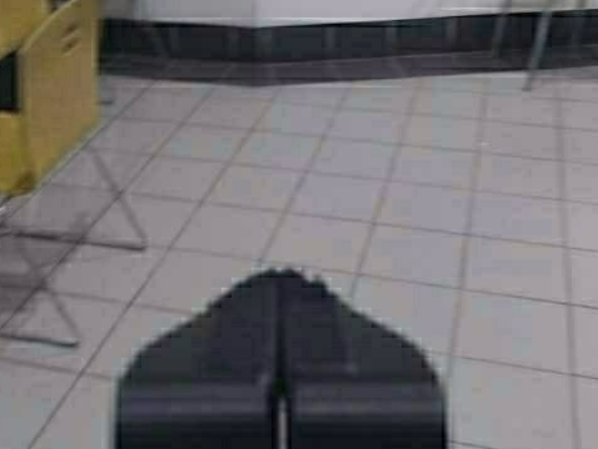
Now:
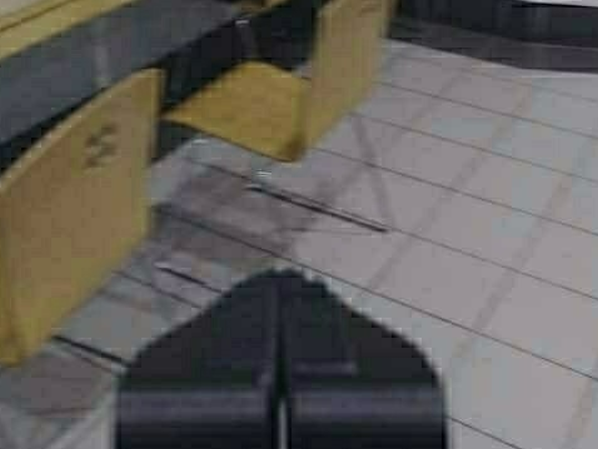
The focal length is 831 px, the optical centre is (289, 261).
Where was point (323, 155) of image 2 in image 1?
[74, 191]
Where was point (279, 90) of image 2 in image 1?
[10, 132]
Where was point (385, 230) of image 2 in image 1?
[144, 248]
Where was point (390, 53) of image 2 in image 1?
[136, 91]
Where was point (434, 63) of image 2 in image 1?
[175, 93]
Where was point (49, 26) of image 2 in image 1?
out of view
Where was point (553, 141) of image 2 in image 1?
[288, 146]
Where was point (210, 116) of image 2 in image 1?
out of view
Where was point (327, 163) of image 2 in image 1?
[81, 197]
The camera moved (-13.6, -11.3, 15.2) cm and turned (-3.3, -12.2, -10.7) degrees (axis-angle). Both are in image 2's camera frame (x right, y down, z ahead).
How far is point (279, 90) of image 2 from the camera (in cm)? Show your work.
Same point in image 1: (10, 132)
Lens distortion: small
Corrected for the turn = (10, 132) rotated by (3.3, 12.2, 10.7) degrees = (225, 57)
Shift in x = 225 − 279 = -54 px
Pixels from centre = 225 − 289 = -64 px
Depth = (focal length × move right − pixels from centre × move ahead) / shift = (831 × (-13.6) − (-64) × 15.2) / (-54) = (-11301.6 − (-972.8)) / (-54) = -10328.8 / (-54) = 191.3 cm
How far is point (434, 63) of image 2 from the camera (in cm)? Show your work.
Same point in image 1: (175, 93)
Lens distortion: small
Corrected for the turn = (175, 93) rotated by (3.3, 12.2, 10.7) degrees = (390, 41)
Shift in x = 390 − 434 = -44 px
Pixels from centre = 390 − 289 = 101 px
Depth = (focal length × move right − pixels from centre × move ahead) / shift = (831 × (-13.6) − 101 × 15.2) / (-44) = (-11301.6 − 1535.2) / (-44) = -12836.8 / (-44) = 291.7 cm
